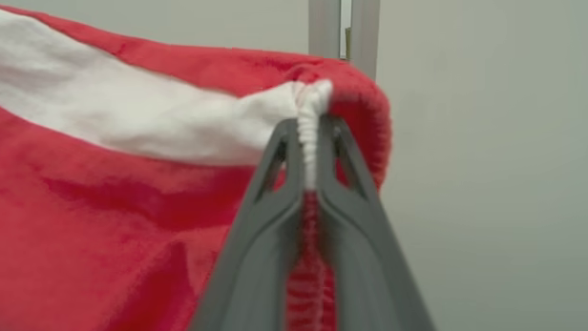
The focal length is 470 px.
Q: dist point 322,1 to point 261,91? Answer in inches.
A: 17.3 inches
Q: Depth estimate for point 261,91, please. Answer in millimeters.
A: 123 millimeters
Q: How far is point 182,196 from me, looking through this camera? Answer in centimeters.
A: 14.0 centimeters
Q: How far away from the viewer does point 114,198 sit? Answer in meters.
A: 0.147 meters
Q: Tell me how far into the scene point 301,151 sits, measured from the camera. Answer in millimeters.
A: 97 millimeters
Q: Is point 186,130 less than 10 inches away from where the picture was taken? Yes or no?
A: yes
